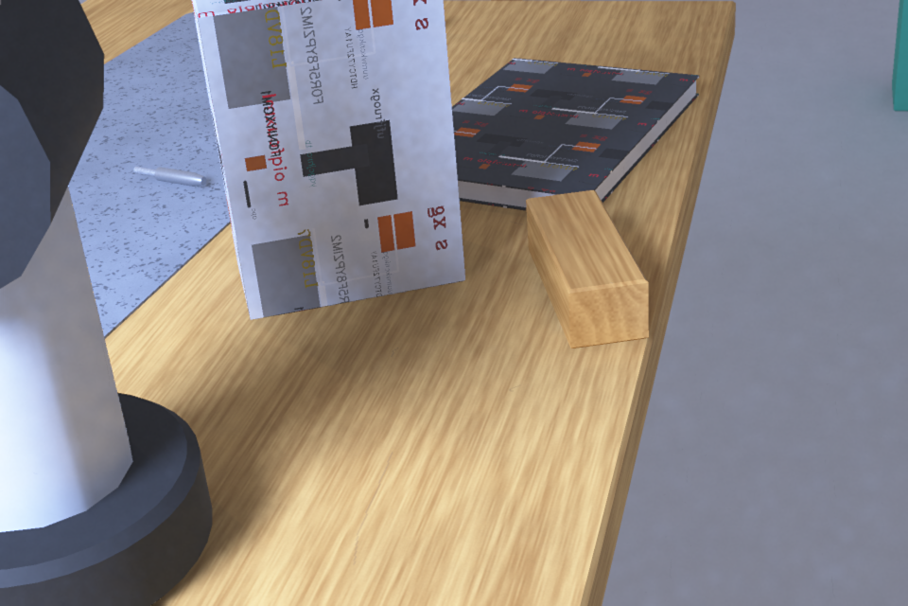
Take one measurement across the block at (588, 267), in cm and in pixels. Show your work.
Physical span ≈ 4.3 cm
Opposite edges: (545, 286), (629, 250)
Span in the image = √((629 - 545)² + (286 - 250)²) = 91 px
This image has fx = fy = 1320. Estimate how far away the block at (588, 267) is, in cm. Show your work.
Depth = focal length · physical span / span in the image = 1320 · 4.3 / 91 = 62.4 cm
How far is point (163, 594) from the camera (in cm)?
44.9
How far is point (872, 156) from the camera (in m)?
2.623
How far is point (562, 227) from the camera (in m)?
0.613
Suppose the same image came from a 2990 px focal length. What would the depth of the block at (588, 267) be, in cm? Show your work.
Depth = focal length · physical span / span in the image = 2990 · 4.3 / 91 = 141.3 cm
